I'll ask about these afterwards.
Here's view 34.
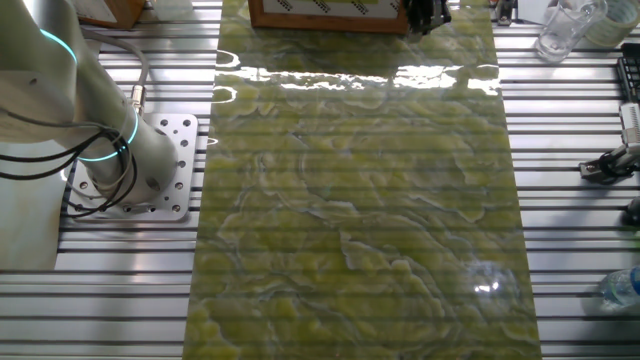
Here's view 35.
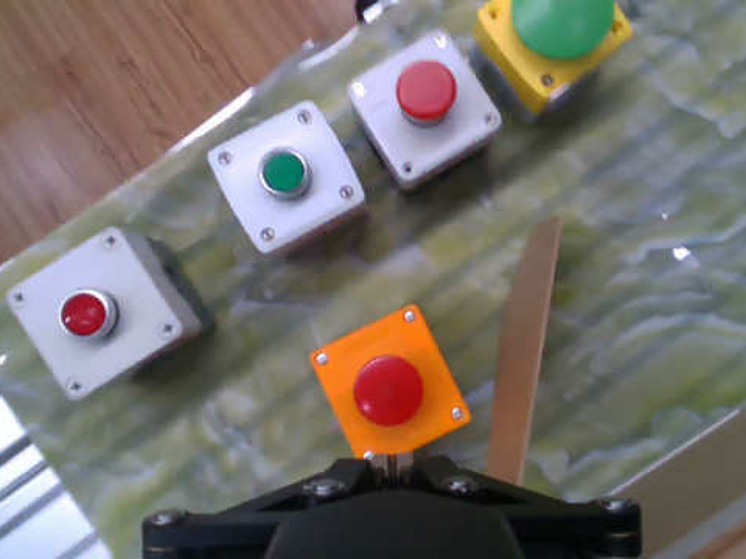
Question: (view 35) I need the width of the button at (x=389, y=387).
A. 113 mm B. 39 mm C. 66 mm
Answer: B

